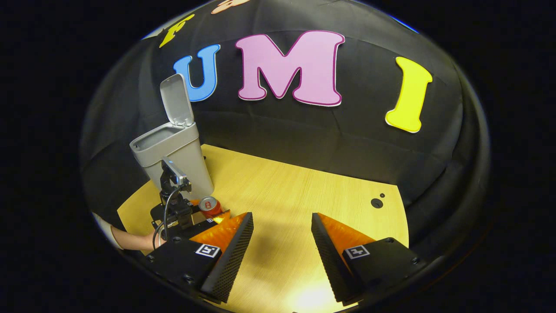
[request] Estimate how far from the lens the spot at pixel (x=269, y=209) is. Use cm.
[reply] Roughly 43.1 centimetres.
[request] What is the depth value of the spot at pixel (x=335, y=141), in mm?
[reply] Depth: 478 millimetres.
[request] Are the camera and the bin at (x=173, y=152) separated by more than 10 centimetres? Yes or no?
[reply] Yes
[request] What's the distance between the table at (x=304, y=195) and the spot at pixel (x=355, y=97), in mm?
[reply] Roughly 422 millimetres.
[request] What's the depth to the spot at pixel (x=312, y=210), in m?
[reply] The depth is 0.431 metres.
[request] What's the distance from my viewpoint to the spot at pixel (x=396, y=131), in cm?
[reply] The camera is 34.8 centimetres from the spot at pixel (x=396, y=131).
